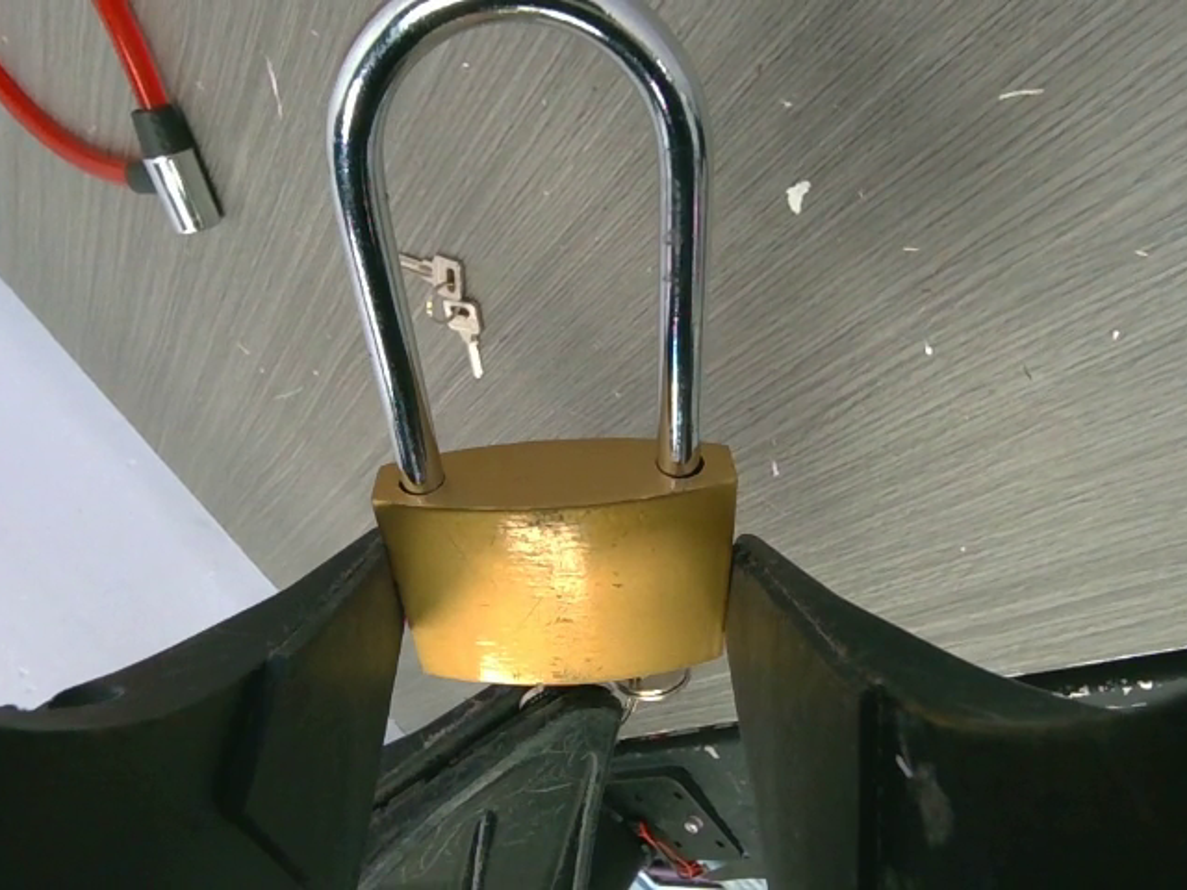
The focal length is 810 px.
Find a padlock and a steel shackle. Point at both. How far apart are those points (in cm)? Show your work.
Padlock: pixel (557, 538), depth ≈ 13.0 cm
Steel shackle: pixel (366, 88), depth ≈ 8.7 cm
Difference across the image ≈ 5.7 cm
Depth difference = 13.0 - 8.7 = 4.3 cm
Distance = sqrt(difference across the image^2 + depth difference^2) = sqrt(5.7^2 + 4.3^2) = 7.1 cm
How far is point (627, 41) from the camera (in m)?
0.090
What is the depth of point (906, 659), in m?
0.087
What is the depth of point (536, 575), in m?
0.133
